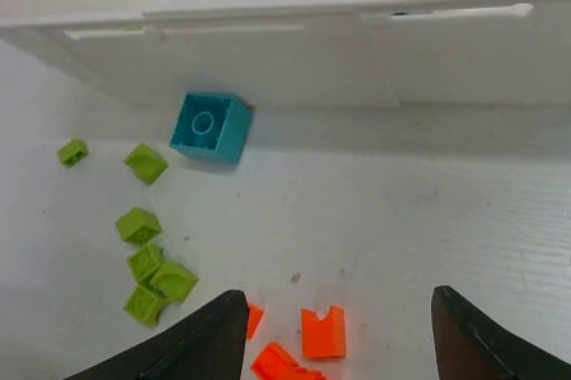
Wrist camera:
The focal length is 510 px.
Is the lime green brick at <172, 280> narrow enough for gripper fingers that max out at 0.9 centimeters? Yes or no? No
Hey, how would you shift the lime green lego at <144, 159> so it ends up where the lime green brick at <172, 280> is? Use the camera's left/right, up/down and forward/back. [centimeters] right: 2.5, down: 6.6, back: 2.5
